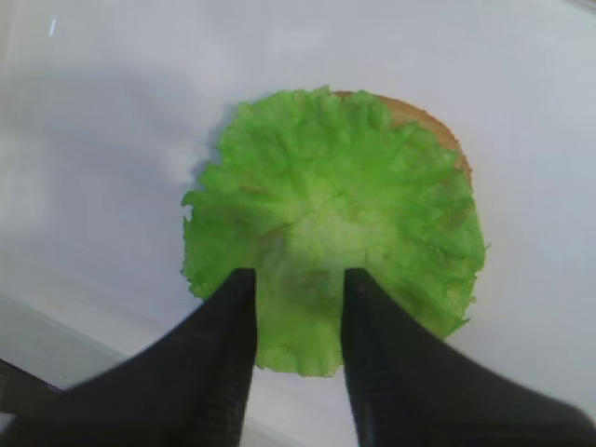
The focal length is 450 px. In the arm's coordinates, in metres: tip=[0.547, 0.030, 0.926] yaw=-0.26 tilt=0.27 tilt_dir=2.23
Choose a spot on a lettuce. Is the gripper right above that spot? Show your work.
Lettuce: at (319, 190)
Going straight down, the gripper lands at: (331, 239)
Gap right in the picture ≈ -0.004 m
Gap up in the picture ≈ 0.021 m
Picture right, in the arm's axes = (cos(yaw), sin(yaw)) = (cos(-0.26), sin(-0.26)) = (0.966, -0.257)
Picture up, in the arm's axes = (-sin(yaw), cos(yaw)) = (0.257, 0.966)
Move = gap right × picture right + gap up × picture up = -0.004 × (0.966, -0.257) + 0.021 × (0.257, 0.966) = (0.002, 0.021) m
Goal = tip + move = (0.547, 0.030) + (0.002, 0.021) = (0.549, 0.051) m
Length of the move = √(0.002² + 0.021²) = 0.021 m
Lined up (within 0.02 m)? 0.021 ≥ 0.02, so no
